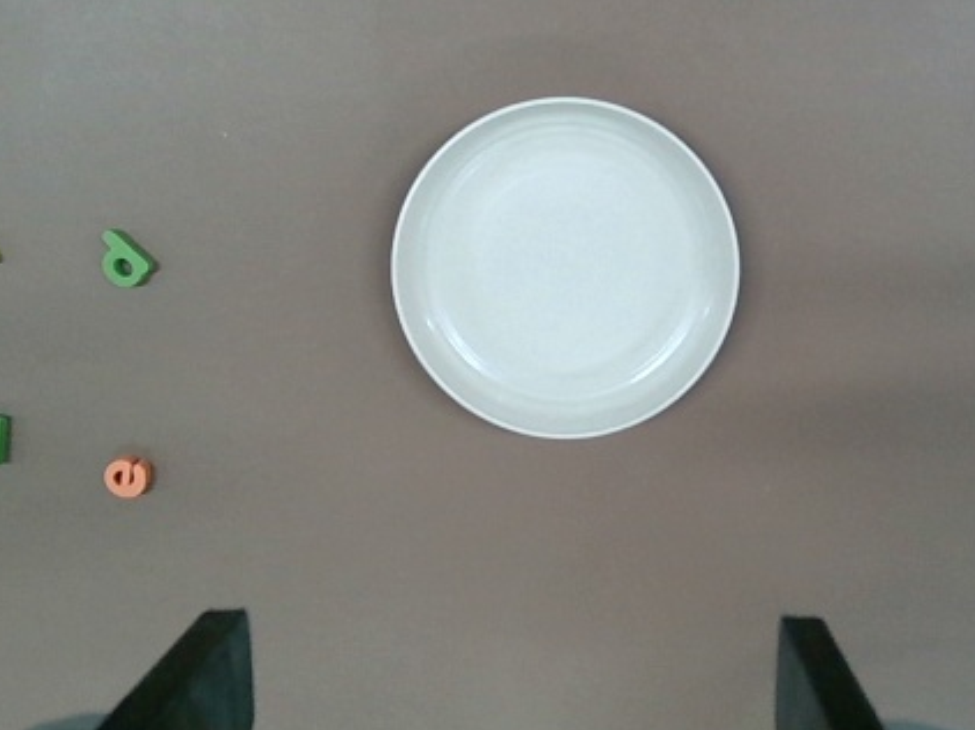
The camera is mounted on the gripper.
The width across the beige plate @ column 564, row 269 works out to 19.9 cm.
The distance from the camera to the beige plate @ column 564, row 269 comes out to 53.0 cm.
